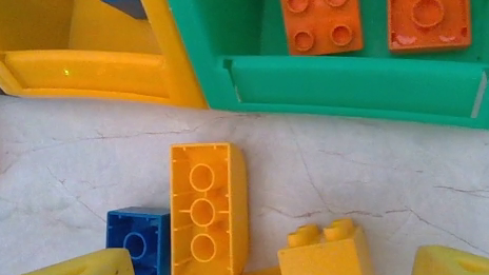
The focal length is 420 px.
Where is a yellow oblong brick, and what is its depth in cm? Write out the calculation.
Position in the image: (209, 212)
Edge pixels: (171, 216), (248, 214)
Apparent span = sqrt((248 - 171)^2 + (216 - 214)^2) = 77 px
Actual span: about 3.6 cm
Distance = focal length * actual span / apparent span = 420 * 3.6 / 77 = 19.6 cm
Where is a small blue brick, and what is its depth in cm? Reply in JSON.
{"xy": [138, 243], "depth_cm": 20.2}
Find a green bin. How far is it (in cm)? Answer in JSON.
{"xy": [354, 85], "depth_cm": 15.3}
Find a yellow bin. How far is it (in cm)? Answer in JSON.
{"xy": [80, 69], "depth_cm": 19.2}
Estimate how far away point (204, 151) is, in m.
0.19
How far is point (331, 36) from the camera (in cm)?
17.0
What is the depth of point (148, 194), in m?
0.23
